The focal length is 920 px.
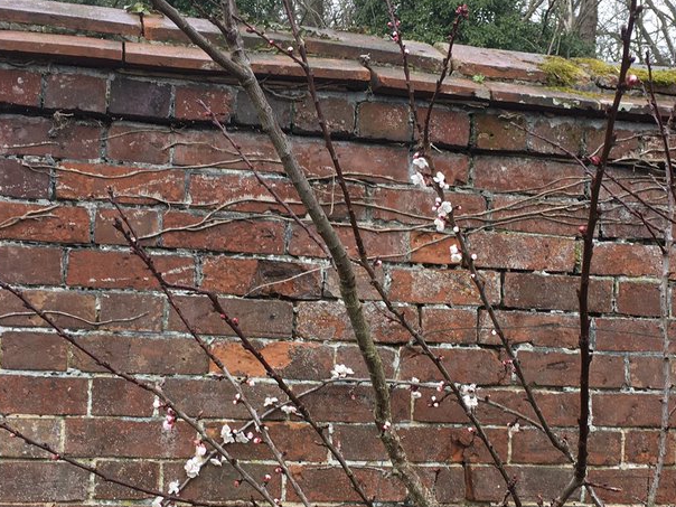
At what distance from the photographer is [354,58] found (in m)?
2.32

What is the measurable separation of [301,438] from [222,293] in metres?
0.39

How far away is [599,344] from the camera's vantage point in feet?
7.58

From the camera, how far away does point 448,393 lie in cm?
221

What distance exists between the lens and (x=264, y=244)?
221 cm

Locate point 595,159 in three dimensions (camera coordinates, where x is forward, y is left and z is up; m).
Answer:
(2.20, -0.62, 0.23)

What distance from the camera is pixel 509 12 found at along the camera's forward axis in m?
7.56

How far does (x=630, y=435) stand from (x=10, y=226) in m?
1.59

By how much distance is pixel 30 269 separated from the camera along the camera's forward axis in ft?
6.96

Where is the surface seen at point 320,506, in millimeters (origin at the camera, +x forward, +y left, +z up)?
(2160, 41, -603)

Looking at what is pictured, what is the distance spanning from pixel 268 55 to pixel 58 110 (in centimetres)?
51

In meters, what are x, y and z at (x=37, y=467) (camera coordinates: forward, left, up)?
(2.08, 0.68, -0.49)

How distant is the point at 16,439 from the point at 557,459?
129 centimetres

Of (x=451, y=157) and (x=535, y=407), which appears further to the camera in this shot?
(x=451, y=157)

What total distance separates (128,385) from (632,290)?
128cm

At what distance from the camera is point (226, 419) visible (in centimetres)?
215

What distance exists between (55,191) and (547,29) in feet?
23.7

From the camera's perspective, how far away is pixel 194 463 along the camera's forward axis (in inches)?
83.0

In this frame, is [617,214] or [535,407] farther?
[617,214]

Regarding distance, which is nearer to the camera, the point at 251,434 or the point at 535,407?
the point at 535,407

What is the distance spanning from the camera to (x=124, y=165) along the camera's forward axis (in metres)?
2.17
